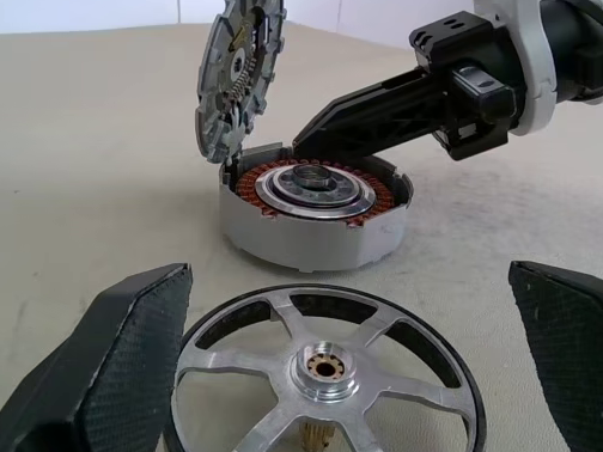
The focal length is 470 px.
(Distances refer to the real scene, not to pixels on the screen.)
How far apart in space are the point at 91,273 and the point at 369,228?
0.399 ft

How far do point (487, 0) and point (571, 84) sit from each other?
0.174 ft

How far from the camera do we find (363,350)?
0.438 feet

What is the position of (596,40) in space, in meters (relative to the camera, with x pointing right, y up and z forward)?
(0.126, 0.080, 0.199)

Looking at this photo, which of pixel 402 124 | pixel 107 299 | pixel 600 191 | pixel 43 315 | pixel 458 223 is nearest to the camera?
pixel 107 299

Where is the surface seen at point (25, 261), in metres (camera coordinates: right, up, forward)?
(-0.122, -0.016, 0.204)

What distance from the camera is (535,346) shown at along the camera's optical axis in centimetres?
9.2

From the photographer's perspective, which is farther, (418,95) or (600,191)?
(600,191)

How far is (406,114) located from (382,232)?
0.055 m

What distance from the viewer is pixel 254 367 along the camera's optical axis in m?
0.123

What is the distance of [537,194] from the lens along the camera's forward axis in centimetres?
31.6

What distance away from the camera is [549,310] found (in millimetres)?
87

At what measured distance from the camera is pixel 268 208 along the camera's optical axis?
8.19 inches

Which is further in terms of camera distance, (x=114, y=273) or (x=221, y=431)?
(x=114, y=273)

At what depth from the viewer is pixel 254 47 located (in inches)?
8.63

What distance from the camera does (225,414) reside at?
140 mm

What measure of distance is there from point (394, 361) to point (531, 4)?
0.498 feet

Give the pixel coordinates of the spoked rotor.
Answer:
[323,407]
